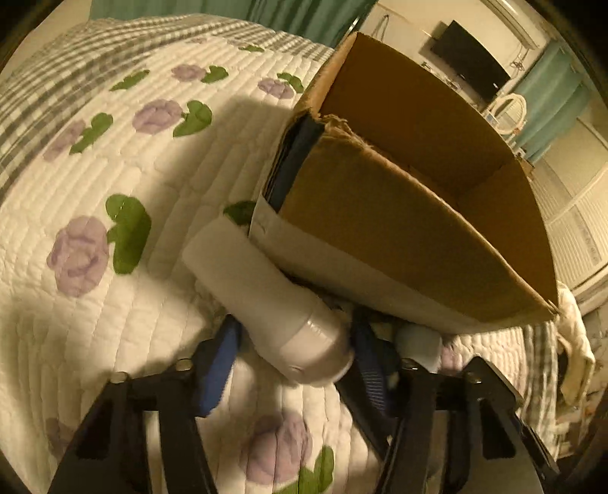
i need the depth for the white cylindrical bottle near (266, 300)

Depth: 3.9in.

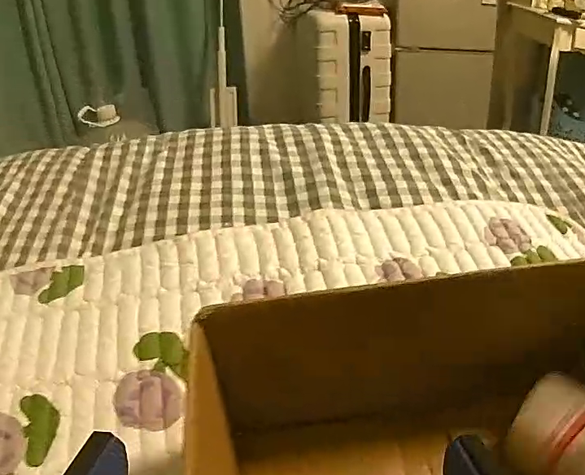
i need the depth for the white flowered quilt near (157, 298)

Depth: 13.5in.

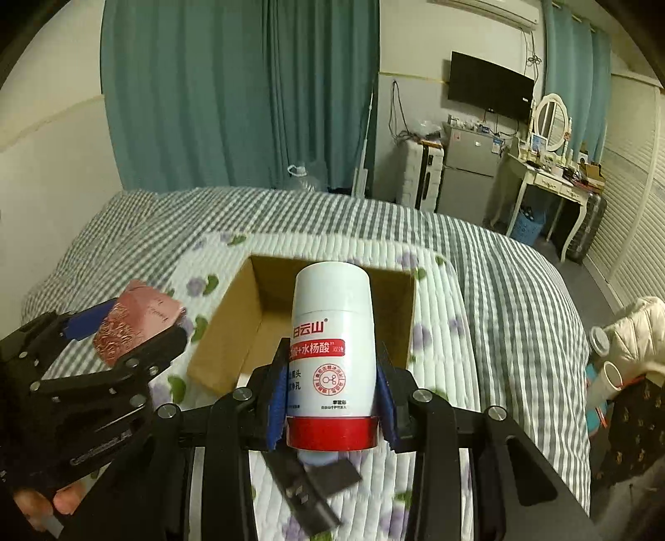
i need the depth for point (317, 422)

Depth: 3.1in.

